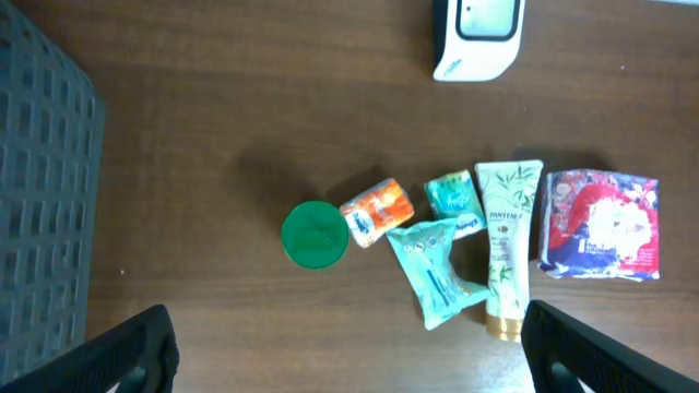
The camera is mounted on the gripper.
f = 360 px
The nearer to the camera, of point (x=607, y=31) and point (x=458, y=188), is point (x=458, y=188).
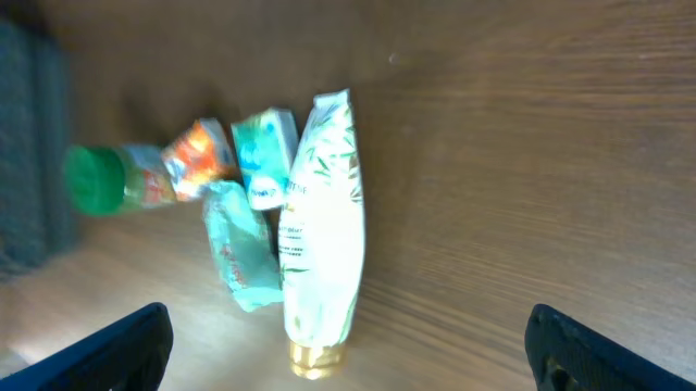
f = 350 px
The nearer to the camera, of point (x=38, y=39) and point (x=516, y=173), is point (x=516, y=173).
